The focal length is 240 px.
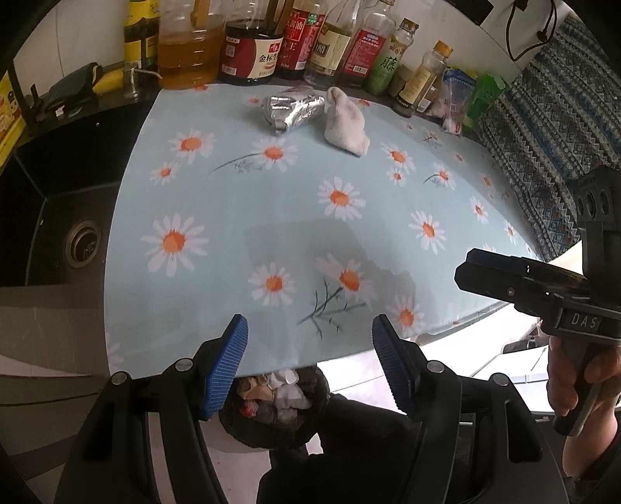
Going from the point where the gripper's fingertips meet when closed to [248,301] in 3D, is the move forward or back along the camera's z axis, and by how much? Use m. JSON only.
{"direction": "forward", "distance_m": 0.069}

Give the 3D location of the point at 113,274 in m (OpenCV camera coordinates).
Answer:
(-0.184, 0.014, 0.167)

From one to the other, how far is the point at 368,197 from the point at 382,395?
3.729 feet

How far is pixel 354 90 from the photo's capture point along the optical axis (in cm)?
41.0

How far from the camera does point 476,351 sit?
1287 mm

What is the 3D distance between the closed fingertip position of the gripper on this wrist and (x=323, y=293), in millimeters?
93

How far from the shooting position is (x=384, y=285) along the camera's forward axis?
9.64 inches

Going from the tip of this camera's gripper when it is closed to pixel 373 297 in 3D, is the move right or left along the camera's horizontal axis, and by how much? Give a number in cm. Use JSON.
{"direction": "right", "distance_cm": 6.3}

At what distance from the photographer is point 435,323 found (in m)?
0.247

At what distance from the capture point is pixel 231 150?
0.257m

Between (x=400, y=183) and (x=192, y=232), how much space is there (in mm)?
279

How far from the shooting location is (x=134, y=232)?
0.187m

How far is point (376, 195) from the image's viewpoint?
0.961 ft

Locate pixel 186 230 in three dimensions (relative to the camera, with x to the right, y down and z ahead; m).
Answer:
(-0.120, -0.027, 0.206)

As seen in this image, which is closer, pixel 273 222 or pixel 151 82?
pixel 273 222

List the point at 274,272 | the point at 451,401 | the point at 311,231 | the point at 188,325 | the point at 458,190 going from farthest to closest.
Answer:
the point at 458,190
the point at 311,231
the point at 274,272
the point at 188,325
the point at 451,401

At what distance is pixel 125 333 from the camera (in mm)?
154

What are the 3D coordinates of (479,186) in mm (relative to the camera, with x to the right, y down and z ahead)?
(372, -161, 417)

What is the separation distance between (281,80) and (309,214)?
1.010ft

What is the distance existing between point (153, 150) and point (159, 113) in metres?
0.087

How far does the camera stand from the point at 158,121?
24.4cm

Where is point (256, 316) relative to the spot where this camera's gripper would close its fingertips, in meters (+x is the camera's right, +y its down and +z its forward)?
(-0.047, 0.014, 0.067)

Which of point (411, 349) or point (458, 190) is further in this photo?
point (458, 190)

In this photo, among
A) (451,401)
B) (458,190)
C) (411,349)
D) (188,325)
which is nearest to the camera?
(451,401)

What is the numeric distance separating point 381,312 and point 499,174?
0.629 m

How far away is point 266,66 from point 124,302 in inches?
15.53

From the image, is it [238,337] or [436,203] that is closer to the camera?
[238,337]
